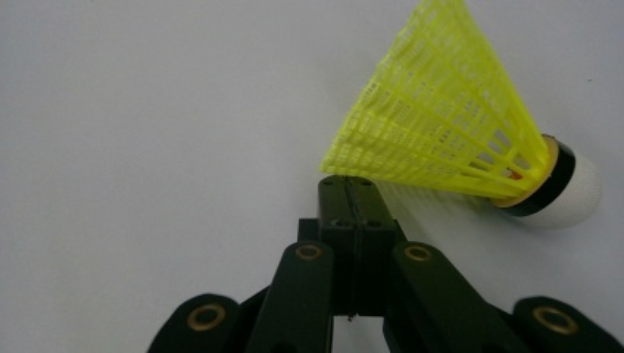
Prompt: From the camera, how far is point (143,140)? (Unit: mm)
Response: About 135 mm.

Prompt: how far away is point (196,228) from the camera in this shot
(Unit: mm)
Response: It's about 121 mm away.

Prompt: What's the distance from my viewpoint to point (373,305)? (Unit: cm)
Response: Around 7 cm.

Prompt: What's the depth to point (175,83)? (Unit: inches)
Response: Close to 6 in.

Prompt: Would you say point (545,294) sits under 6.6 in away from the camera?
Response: Yes

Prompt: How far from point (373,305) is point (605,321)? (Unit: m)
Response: It's about 0.08 m.

